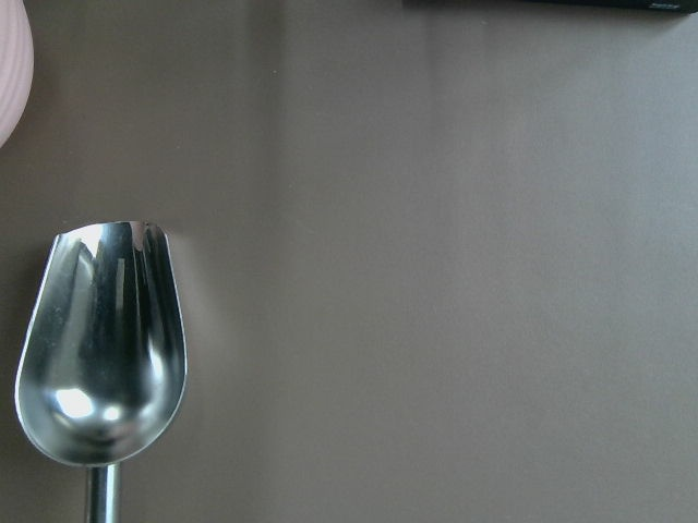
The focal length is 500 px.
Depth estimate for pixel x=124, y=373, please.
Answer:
Approximately 30 centimeters
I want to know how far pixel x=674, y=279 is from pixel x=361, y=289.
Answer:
Approximately 21 centimeters
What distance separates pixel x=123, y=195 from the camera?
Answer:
Approximately 33 centimeters
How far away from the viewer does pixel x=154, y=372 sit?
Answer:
Approximately 31 centimeters
